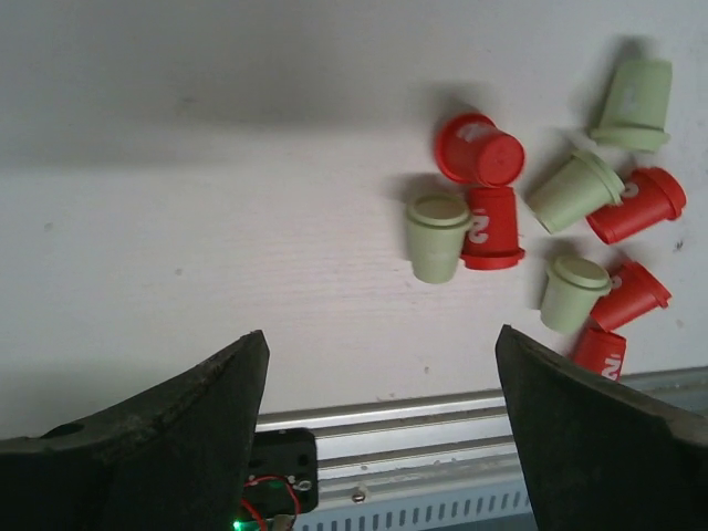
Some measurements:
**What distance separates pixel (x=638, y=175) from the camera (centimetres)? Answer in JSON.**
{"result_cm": 24.8}

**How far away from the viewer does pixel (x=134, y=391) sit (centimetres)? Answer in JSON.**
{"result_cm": 26.3}

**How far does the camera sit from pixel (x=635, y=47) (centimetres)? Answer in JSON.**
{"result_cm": 23.3}

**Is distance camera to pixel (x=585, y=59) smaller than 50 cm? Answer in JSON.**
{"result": true}

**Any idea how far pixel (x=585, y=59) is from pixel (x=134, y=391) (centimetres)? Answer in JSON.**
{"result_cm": 32.1}

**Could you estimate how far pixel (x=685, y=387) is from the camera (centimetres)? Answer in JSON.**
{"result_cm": 34.5}

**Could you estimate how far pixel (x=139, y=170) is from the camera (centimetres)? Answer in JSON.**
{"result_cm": 21.4}

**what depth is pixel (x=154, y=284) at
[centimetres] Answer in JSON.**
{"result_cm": 23.8}

